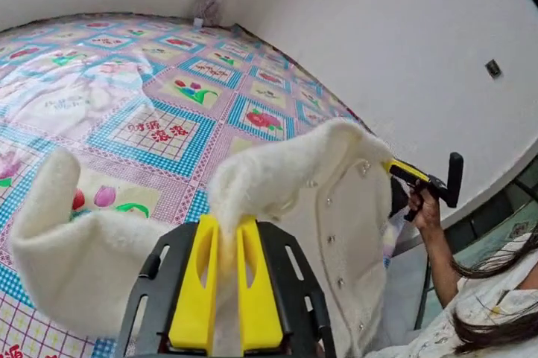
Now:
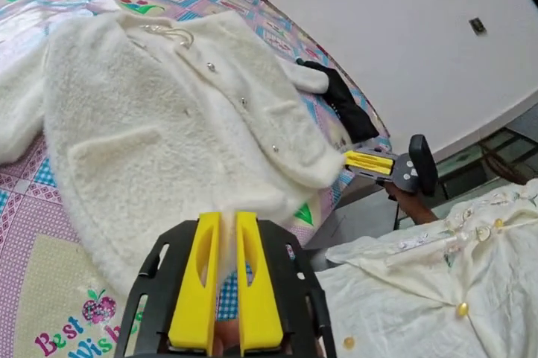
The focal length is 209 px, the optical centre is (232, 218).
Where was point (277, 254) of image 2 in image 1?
on the gripper
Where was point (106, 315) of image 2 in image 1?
out of view
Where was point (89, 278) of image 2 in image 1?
out of view
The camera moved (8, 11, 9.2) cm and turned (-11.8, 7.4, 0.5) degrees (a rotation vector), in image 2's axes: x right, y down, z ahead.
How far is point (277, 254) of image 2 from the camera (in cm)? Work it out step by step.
In image 1: it moves with the camera, so can't triangulate
Depth ≈ 9.4 cm
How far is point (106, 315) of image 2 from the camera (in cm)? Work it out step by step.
In image 1: out of view, so can't triangulate
Depth ≈ 17.1 cm
